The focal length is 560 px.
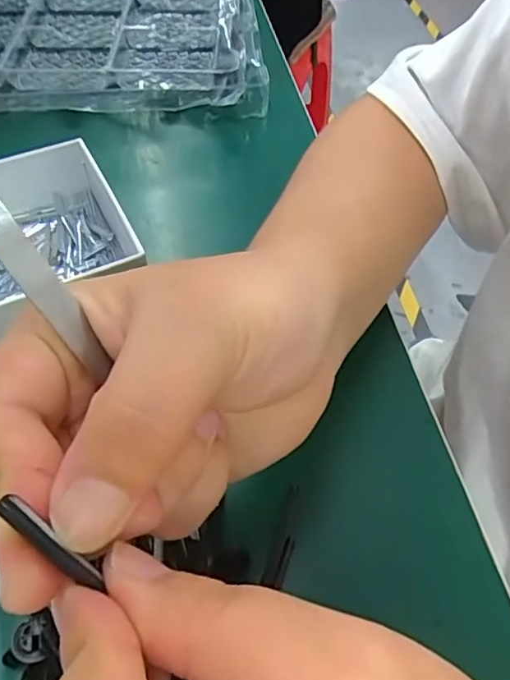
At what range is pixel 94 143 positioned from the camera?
392 mm

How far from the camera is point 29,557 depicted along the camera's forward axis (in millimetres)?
104

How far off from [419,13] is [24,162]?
7.082 feet

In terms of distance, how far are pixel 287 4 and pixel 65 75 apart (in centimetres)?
72.8

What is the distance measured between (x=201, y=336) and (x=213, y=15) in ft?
1.28

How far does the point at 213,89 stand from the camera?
0.37 metres

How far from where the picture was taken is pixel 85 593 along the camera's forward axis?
0.11m

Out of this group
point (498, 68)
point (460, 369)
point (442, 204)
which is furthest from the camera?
point (460, 369)

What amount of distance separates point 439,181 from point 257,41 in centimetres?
23.4

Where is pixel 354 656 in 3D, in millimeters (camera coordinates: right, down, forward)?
(17, 53, 100)

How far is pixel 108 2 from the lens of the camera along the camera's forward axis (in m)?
0.44

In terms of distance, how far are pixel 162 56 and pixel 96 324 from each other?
31.3 cm

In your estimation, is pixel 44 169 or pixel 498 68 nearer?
pixel 498 68

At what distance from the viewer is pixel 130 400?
0.11 metres

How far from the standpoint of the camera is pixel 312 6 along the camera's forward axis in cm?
100.2

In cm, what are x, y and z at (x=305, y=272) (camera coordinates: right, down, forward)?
(1.6, -2.1, 17.2)

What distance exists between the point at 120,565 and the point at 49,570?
14mm

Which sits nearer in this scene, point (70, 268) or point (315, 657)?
point (315, 657)

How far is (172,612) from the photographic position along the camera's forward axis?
10.6cm

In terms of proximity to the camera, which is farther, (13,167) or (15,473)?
(13,167)

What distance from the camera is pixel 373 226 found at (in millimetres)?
223

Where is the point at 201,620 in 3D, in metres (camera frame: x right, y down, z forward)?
(-0.010, 0.049, 0.103)

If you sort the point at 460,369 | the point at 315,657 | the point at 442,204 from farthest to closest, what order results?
the point at 460,369 → the point at 442,204 → the point at 315,657
